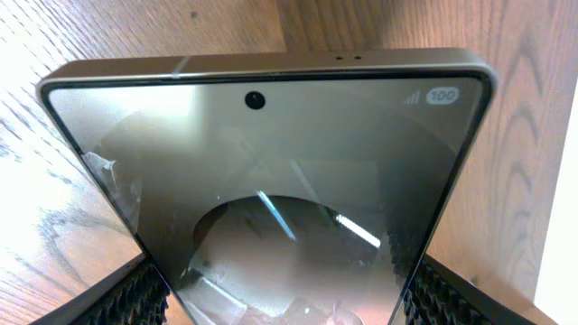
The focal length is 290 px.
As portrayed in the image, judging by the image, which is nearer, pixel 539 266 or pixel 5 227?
pixel 5 227

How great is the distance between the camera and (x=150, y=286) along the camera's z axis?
8.8 cm

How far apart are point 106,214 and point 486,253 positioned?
62.4cm

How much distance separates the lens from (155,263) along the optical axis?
0.287 feet

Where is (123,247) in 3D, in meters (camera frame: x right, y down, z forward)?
(-0.146, 0.074, 0.253)

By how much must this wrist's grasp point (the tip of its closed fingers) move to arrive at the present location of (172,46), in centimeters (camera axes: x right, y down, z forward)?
(-7.8, -11.1, 9.8)

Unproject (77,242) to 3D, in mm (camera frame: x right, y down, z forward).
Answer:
(-173, 64, 235)

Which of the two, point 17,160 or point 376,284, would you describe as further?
point 17,160

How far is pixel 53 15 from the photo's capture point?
0.164m

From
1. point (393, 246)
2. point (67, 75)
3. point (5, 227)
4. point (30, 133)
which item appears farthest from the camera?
point (5, 227)

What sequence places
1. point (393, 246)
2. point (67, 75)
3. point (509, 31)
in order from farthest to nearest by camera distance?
1. point (509, 31)
2. point (393, 246)
3. point (67, 75)

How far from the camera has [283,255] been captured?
8.0 centimetres

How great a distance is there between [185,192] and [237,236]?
0.018 meters

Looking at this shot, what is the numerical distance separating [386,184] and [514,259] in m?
0.754

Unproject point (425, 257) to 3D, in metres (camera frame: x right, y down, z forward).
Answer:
(0.040, 0.028, 0.088)

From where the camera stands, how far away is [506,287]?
0.689m

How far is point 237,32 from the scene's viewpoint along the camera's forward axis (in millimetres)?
204

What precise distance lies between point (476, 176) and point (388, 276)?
39.9 cm

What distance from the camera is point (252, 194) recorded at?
2.66 inches

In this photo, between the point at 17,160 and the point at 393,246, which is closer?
the point at 393,246

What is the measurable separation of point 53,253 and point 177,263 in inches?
8.59

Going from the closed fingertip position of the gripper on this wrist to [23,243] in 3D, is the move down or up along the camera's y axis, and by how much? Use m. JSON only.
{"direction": "down", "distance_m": 0.027}

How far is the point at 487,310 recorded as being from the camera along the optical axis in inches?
2.43

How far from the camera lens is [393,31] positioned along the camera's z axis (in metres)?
0.248

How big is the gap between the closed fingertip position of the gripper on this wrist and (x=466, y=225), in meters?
0.473

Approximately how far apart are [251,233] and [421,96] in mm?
51

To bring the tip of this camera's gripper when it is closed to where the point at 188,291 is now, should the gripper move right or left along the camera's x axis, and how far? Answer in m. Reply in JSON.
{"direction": "left", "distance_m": 0.032}
